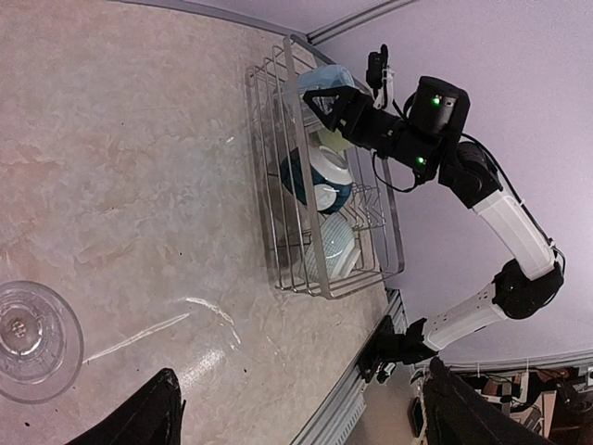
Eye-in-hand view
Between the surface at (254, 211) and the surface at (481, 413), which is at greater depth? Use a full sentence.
Of the surface at (254, 211) and the surface at (481, 413), the one with the larger depth is the surface at (254, 211).
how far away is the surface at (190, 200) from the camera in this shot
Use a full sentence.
Measured from the camera, the surface at (190, 200) is 392 mm away.
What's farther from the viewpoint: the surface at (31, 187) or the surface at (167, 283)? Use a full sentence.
Comparing the surface at (167, 283) and the surface at (31, 187), the more distant object is the surface at (167, 283).
